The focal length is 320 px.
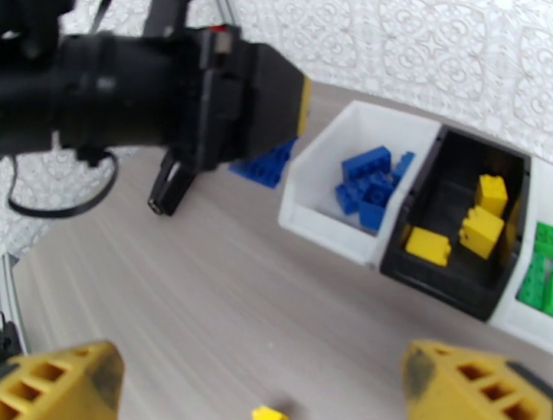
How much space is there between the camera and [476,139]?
11.54 inches

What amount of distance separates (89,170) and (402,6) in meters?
0.68

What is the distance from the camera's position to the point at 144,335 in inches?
12.53

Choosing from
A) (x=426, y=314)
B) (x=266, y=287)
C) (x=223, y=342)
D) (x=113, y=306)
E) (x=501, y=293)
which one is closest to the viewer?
(x=501, y=293)

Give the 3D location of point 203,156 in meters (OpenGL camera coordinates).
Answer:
(-0.029, 0.021, -0.126)

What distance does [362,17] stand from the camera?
1.508 ft

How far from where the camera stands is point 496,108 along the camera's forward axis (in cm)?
39.2

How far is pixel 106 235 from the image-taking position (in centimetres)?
44.6

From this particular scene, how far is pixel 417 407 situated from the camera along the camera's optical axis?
78mm

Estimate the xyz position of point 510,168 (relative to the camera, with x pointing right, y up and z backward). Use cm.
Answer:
(26.2, 4.5, -27.8)

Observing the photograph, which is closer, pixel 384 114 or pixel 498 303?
pixel 498 303

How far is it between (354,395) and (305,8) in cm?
61.9

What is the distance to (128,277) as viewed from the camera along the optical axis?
38.1 centimetres

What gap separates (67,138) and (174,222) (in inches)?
12.92

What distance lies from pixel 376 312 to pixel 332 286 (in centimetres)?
5.4

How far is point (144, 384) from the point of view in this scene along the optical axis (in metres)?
0.28

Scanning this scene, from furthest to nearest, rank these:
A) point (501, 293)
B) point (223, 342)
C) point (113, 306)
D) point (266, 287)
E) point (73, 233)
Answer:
point (73, 233), point (113, 306), point (266, 287), point (223, 342), point (501, 293)

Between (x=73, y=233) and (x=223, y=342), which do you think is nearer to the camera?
(x=223, y=342)

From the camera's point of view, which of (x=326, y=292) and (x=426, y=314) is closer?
(x=426, y=314)

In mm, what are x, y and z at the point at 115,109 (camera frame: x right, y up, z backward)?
(-66, 41, -114)

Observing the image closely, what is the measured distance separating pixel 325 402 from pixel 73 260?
0.42 meters

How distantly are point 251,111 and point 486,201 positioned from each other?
0.929 ft

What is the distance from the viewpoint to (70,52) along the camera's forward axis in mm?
94
